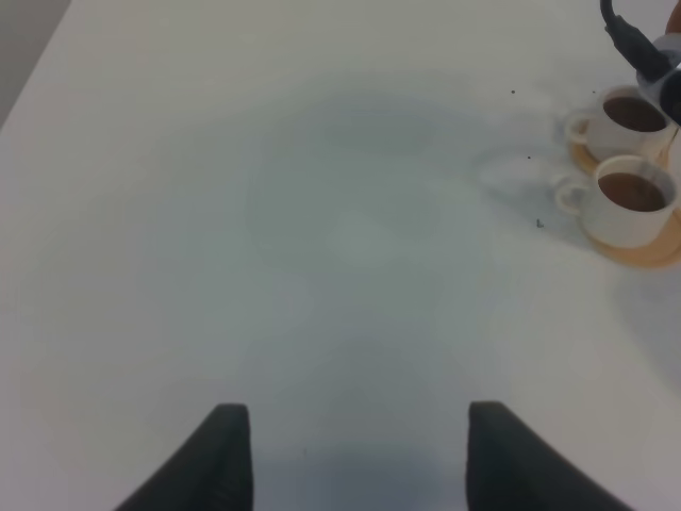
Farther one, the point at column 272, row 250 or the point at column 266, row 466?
The point at column 272, row 250
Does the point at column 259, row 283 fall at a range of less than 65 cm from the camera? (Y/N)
Y
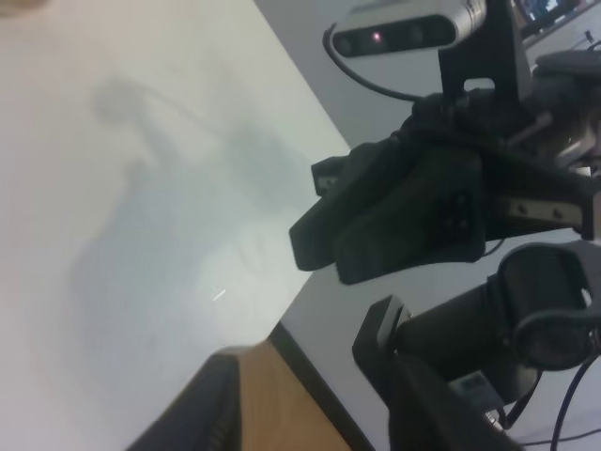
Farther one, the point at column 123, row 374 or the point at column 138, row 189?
The point at column 138, row 189
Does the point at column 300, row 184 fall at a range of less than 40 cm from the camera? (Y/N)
N
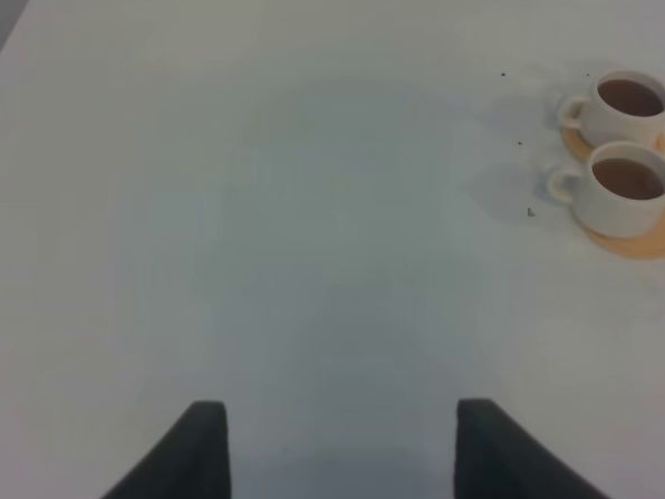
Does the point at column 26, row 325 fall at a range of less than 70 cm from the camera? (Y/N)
Y
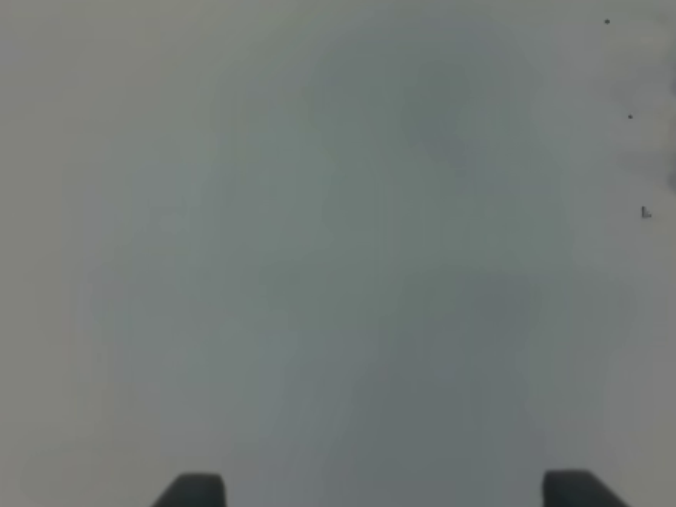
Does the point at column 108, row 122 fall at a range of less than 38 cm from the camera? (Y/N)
N
